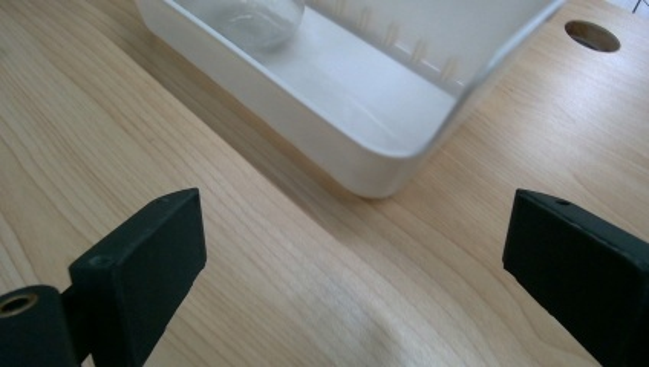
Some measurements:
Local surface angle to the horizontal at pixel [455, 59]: 79 deg
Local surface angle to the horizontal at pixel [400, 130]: 1 deg
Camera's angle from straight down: 33 deg
